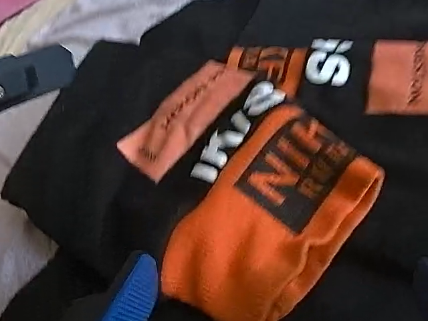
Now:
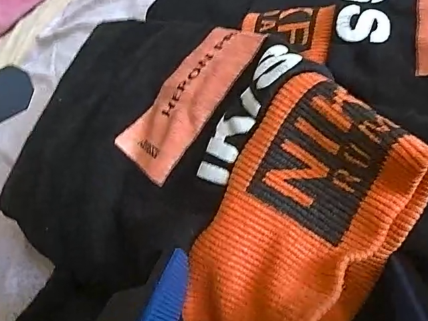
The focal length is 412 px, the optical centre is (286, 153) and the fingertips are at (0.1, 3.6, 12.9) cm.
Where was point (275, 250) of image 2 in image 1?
[251, 233]
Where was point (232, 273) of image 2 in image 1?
[214, 248]
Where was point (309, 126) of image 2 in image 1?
[287, 146]
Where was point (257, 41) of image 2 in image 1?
[245, 77]
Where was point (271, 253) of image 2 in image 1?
[248, 234]
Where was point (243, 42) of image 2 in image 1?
[234, 77]
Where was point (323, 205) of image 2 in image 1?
[292, 203]
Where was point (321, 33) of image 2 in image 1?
[293, 72]
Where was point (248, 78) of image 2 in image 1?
[238, 105]
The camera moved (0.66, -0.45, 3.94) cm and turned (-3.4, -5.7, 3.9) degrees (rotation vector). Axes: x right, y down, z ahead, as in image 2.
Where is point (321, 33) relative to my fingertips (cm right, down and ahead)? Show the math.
Same point in image 1: (293, 72)
Lens distortion: too large to triangulate
Depth: about 16.7 cm
Right of the camera: about 1.5 cm
Down from the camera: about -5.0 cm
Offset = (right, down, depth) - fingertips = (1.5, -5.0, 16.7) - (0.1, 3.6, 12.9) = (1.4, -8.6, 3.8) cm
Would closing now pinch that exact spot? no
